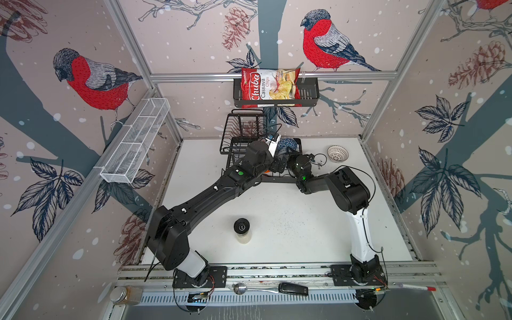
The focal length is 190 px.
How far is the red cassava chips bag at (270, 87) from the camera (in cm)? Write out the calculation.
True span ≈ 16.8 cm
Edges: (270, 68), (271, 106)
Apparent span = √((271 − 270)² + (106 − 68)²) = 38 px
Depth = focal length × true span ÷ apparent span = 190 × 16.8 ÷ 38 = 84.0 cm
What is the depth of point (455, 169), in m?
0.679
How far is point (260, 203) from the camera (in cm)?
95.8
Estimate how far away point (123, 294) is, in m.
0.621
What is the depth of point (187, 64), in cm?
93.8
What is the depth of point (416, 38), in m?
0.826
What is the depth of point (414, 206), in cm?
86.9
